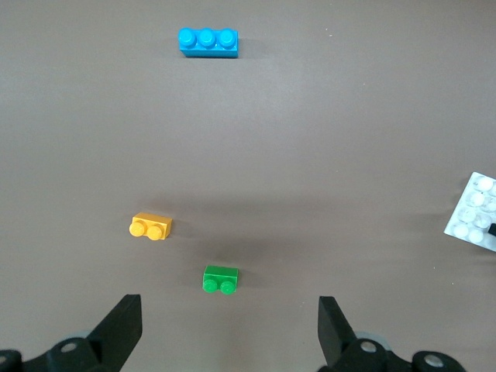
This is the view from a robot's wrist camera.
- From the wrist camera view, is the yellow block @ 153,226 on the gripper's left side? Return a boolean.
- true
- Check whether the green two-stud brick @ 221,278 sits less than 300 mm away from the jaw tips. Return a boolean.
- false
- In the wrist-mounted camera's picture, how far above or below the tool's aim does the blue three-stud brick @ 207,42 appear? Use millimeters.
- up 263 mm
- If the gripper moves 200 mm in the direction it points, is it still short of the yellow block @ 153,226, or not? Return a boolean.
- true
- How much further along its pointing direction must the tool tip go to reach the level of the blue three-stud brick @ 207,42? Use millimeters.
- 323 mm
- In the left-right direction, how far is the blue three-stud brick @ 207,42 from the fingers? Use millimeters.
- left 57 mm
